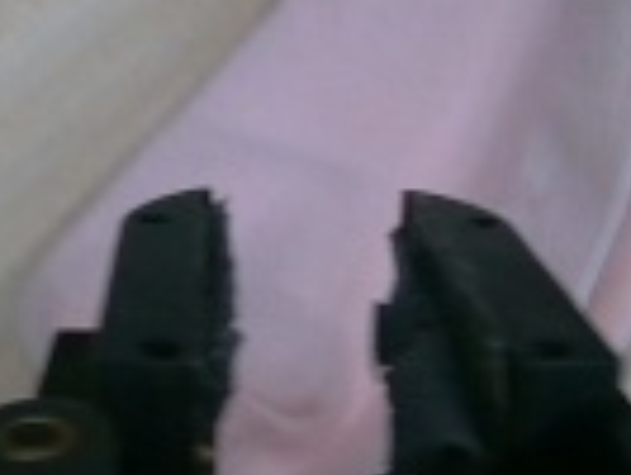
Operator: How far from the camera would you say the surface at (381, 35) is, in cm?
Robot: 18.2 centimeters
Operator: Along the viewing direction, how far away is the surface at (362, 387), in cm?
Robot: 15.7 centimeters
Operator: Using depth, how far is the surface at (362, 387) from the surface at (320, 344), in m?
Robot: 0.009 meters
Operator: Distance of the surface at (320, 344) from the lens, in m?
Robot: 0.159 meters
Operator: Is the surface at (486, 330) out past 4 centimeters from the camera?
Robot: Yes
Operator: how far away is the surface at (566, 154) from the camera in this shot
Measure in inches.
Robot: 7.1 inches
